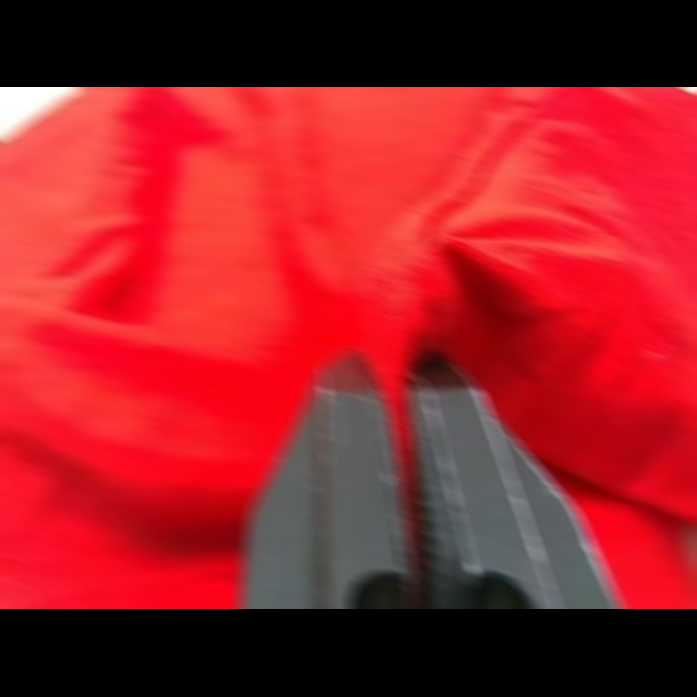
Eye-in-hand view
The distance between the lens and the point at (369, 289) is 8.9 cm.
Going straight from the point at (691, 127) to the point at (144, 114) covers 16.9 cm.
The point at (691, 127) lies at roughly 17.9 cm from the camera.
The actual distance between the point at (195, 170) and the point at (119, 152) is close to 3.0 cm.
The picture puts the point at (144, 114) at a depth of 21.6 cm.
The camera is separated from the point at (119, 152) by 21.2 cm.
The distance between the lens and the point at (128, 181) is 20.6 cm.
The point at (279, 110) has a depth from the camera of 20.7 cm.
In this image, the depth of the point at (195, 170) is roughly 20.6 cm.
